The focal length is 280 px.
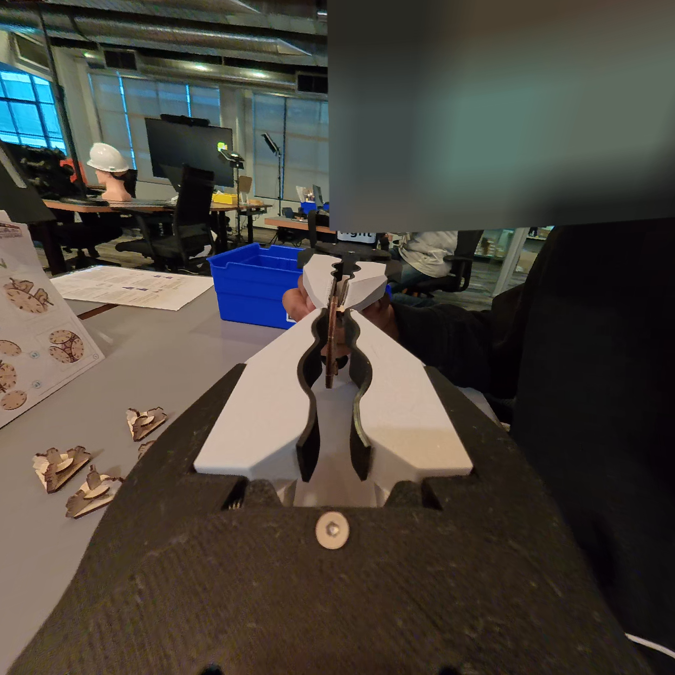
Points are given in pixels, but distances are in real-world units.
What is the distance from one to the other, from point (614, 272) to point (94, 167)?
10.139ft

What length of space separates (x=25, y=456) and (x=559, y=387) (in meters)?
0.42

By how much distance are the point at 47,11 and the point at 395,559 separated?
707.0 cm

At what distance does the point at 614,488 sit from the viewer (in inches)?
7.13

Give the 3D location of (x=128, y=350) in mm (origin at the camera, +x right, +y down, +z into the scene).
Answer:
(-269, 17, 364)

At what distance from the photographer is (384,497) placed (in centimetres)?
21.0

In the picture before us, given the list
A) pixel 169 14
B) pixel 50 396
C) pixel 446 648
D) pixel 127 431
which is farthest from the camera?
pixel 169 14

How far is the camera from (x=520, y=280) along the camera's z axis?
14.780 ft

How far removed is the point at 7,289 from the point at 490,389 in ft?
1.76

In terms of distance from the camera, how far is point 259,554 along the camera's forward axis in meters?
0.05

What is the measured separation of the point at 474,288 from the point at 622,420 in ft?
13.74

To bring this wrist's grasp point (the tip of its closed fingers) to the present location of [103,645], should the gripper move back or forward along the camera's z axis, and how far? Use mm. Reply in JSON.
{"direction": "back", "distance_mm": 114}

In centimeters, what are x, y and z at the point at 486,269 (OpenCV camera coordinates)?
(259.5, -119.5, 494.9)

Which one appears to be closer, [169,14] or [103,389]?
[103,389]

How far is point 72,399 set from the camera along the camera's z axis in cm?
27.6

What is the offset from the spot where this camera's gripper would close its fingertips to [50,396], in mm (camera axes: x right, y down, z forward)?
(-281, 72, 124)

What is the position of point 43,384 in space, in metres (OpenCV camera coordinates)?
(-0.284, 0.045, 0.273)

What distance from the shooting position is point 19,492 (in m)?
0.19

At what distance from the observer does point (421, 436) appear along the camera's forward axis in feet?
0.23

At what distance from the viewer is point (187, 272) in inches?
93.82

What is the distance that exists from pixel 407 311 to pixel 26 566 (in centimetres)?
35.6

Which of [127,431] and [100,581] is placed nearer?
[100,581]

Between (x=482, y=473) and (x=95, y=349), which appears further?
(x=95, y=349)

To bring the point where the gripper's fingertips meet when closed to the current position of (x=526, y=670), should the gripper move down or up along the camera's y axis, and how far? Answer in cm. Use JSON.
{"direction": "down", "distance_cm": 5.8}

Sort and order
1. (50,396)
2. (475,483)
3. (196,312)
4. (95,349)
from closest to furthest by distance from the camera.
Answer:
(475,483)
(50,396)
(95,349)
(196,312)

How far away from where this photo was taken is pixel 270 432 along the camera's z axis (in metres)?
0.07

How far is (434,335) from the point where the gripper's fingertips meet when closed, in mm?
230
